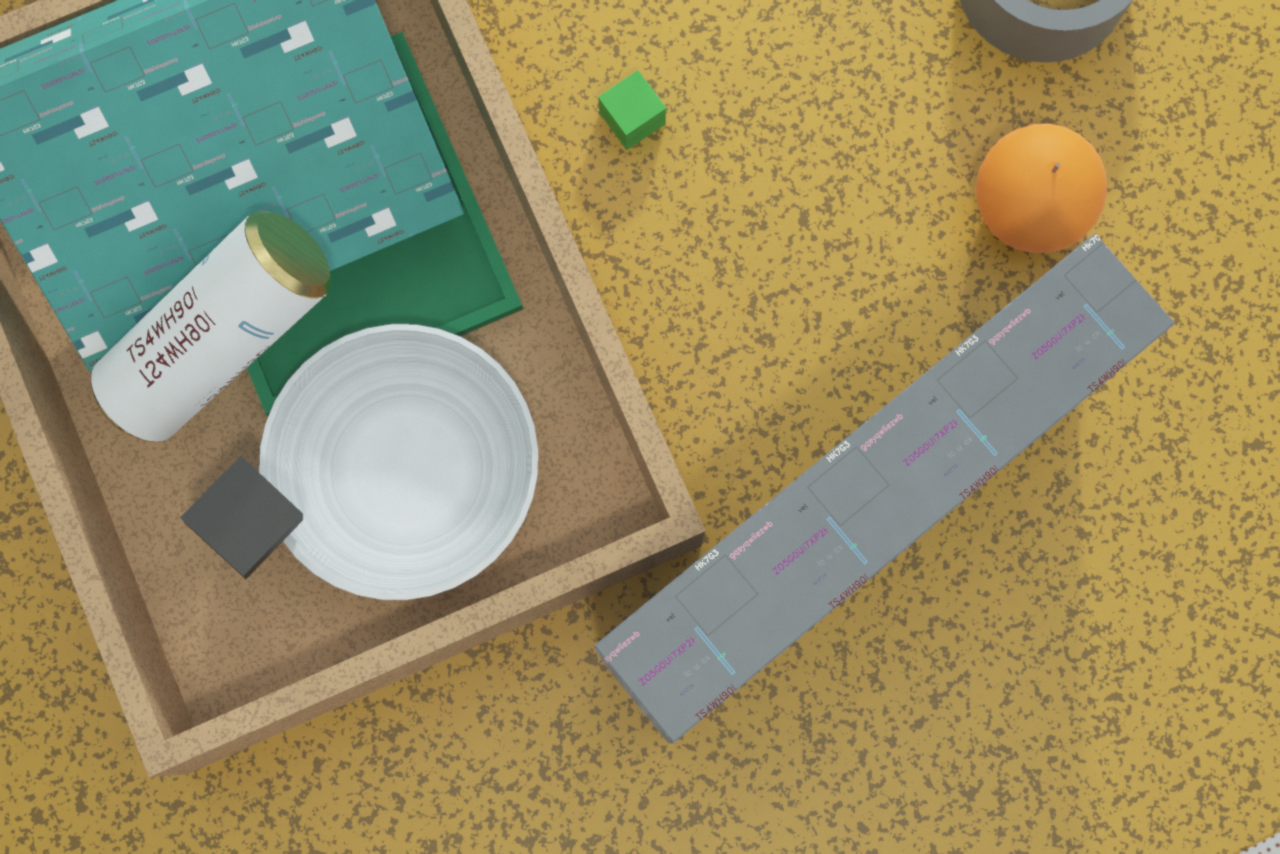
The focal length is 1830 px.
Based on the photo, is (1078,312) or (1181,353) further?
(1181,353)

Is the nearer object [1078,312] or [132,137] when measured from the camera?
[1078,312]

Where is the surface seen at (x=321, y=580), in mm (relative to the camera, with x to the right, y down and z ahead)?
(-172, 83, 988)

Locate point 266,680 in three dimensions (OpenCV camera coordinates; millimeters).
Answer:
(-200, 136, 980)

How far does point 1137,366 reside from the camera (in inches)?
39.76

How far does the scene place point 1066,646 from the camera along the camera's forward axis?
0.98m

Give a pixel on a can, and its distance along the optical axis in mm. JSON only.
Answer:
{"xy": [211, 326], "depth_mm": 894}

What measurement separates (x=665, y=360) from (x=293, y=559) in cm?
23.0

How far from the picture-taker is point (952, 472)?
2.659 feet

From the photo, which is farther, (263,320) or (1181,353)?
(1181,353)

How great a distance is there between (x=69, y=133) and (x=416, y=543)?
0.28 meters

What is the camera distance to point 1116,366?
0.82 metres

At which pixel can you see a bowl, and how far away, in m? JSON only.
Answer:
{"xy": [401, 461], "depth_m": 0.995}

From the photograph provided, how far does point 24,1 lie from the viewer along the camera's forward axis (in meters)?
1.05

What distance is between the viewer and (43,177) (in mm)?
904

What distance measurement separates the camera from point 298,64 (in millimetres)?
912

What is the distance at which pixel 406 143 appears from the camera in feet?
3.11

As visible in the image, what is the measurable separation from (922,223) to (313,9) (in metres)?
0.35

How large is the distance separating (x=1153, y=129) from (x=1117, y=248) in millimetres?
73
